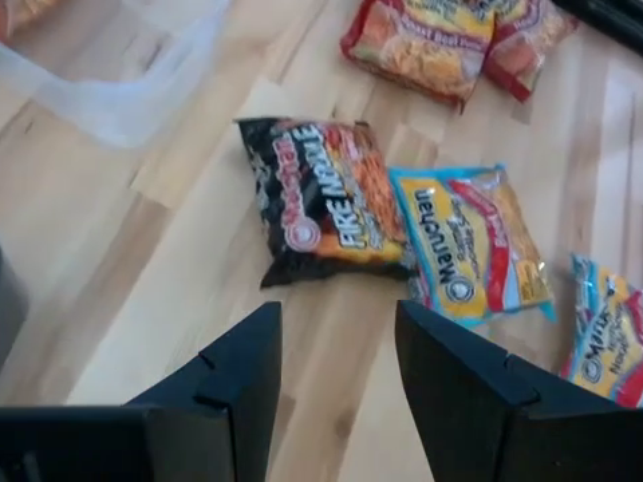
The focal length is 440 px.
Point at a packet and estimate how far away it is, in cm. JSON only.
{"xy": [334, 225], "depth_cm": 29.9}
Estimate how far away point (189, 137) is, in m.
0.340
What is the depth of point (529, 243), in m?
0.340
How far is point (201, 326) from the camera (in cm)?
29.4
